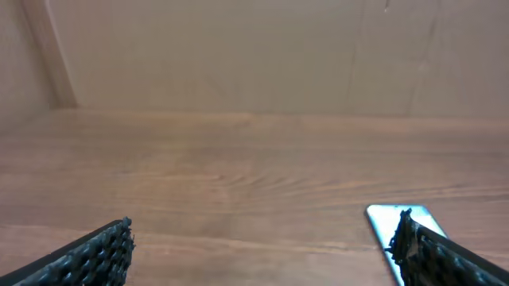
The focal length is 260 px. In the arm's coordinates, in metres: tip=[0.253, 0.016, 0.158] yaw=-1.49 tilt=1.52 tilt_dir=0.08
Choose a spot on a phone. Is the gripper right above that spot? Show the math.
Phone: pixel (382, 214)
Where the gripper would land: below the image
Offset right in the image ≈ 0.162 m
Offset up in the image ≈ 0.171 m
Image right, in the arm's axes = (cos(yaw), sin(yaw)) = (cos(-1.49), sin(-1.49)) = (0.081, -0.997)
Image up, in the arm's axes = (-sin(yaw), cos(yaw)) = (0.997, 0.081)
Move = offset right × image right + offset up × image up = 0.162 × (0.081, -0.997) + 0.171 × (0.997, 0.081) = (0.184, -0.148) m
Goal = tip + move = (0.253, 0.016) + (0.184, -0.148) = (0.437, -0.132) m
Length of the move = √(0.184² + (-0.148)²) = 0.236 m
Lined up (within 0.02 m)? 0.236 ≥ 0.02, so no
